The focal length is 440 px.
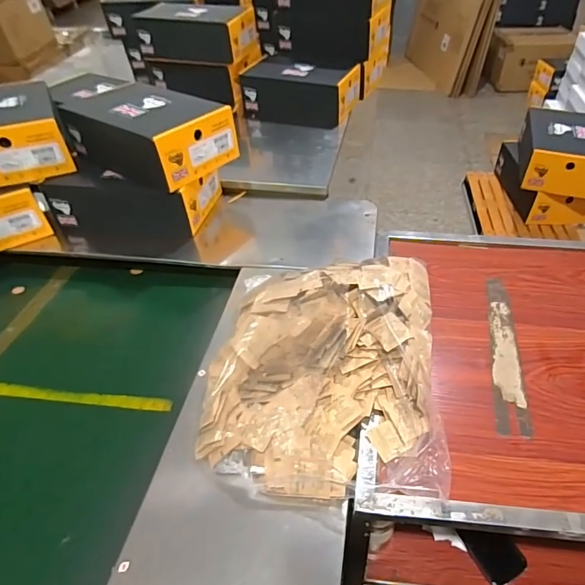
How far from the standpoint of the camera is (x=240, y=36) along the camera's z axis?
4.819 ft

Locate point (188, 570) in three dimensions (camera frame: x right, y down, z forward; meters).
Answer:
(-0.120, 0.332, 0.502)

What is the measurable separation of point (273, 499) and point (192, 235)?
640 mm

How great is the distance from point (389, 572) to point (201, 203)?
873mm

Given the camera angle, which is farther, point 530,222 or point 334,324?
point 530,222

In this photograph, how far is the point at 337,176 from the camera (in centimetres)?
278.4

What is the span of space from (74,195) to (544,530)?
3.510ft

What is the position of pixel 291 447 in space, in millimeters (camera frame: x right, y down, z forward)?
(2, 205, 556)

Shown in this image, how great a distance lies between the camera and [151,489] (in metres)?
0.580

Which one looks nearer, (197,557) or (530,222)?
(197,557)

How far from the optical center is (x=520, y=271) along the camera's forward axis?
32.19 inches

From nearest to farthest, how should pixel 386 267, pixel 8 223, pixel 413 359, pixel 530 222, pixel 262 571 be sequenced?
pixel 262 571
pixel 413 359
pixel 386 267
pixel 8 223
pixel 530 222

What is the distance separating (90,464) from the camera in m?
0.658

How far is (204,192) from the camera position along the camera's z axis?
1.083 m

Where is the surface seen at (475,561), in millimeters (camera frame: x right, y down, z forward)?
(334, 492, 711)

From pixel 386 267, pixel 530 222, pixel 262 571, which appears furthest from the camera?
pixel 530 222

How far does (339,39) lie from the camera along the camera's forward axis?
1461 mm

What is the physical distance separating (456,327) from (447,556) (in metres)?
0.425

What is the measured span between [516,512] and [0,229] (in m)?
1.086

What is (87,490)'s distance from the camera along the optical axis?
0.626 metres

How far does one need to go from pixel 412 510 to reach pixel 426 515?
0.059ft

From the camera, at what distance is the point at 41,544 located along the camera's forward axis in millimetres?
578
